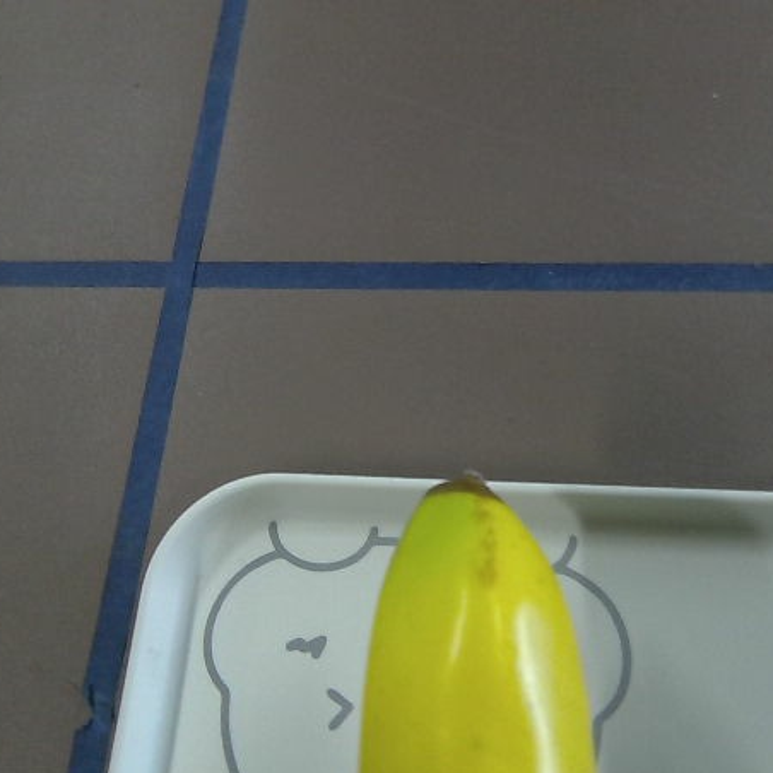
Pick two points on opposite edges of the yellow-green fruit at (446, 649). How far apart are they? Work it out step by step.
Actual size ≈ 3.5 cm
Opposite edges: (370, 649), (577, 649)
Size in pixels = 577 − 370 = 207 px
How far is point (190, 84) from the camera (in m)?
0.29
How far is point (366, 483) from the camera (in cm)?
22.1
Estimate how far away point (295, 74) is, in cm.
28.7
